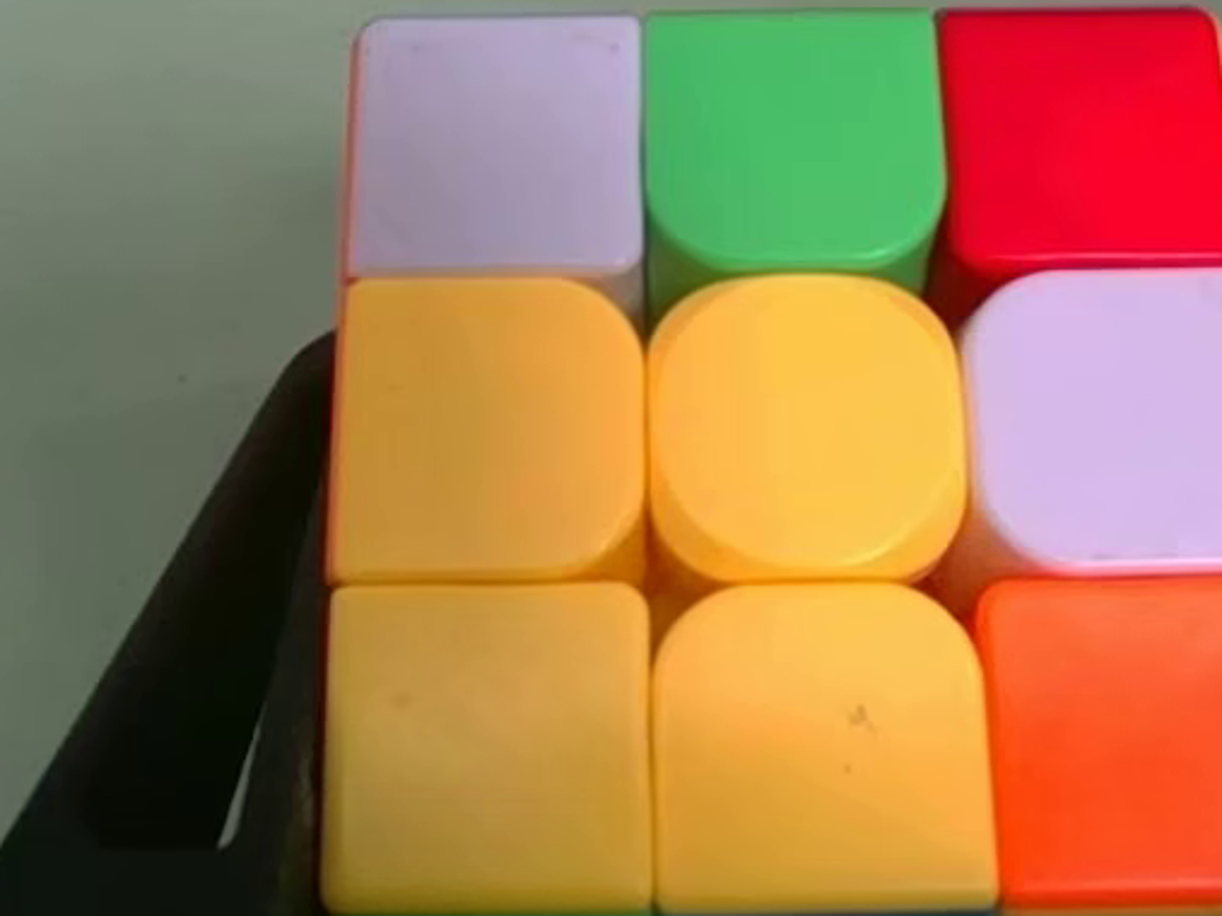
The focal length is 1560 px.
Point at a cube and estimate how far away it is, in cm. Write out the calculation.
Position in the image: (806, 461)
Endpoints: (649, 430), (965, 430)
Size in pixels = 965 − 649 = 316 px
True size ≈ 2.0 cm
Depth = focal length × true size / size in pixels = 1560 × 2.0 / 316 = 9.9 cm
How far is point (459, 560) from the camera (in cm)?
9.6
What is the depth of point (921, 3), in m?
0.164
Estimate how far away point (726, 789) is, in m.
0.091
